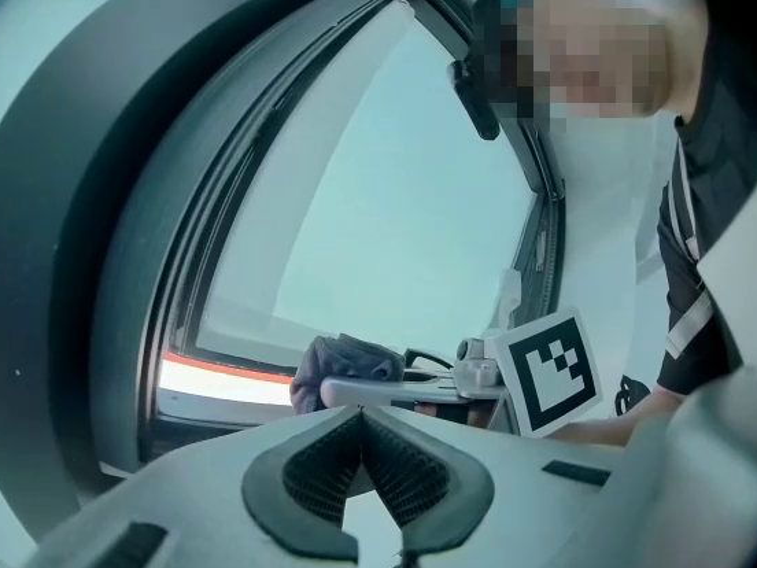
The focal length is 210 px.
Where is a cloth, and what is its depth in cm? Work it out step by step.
Pixel: (350, 357)
Endpoints: (293, 383), (387, 348)
Span in pixels = √((387 − 293)² + (383 − 348)²) = 100 px
True span ≈ 8.0 cm
Depth = focal length × true span / span in pixels = 210 × 8.0 / 100 = 16.8 cm
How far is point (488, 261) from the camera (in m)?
0.547
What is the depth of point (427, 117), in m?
0.314
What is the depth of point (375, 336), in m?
0.404
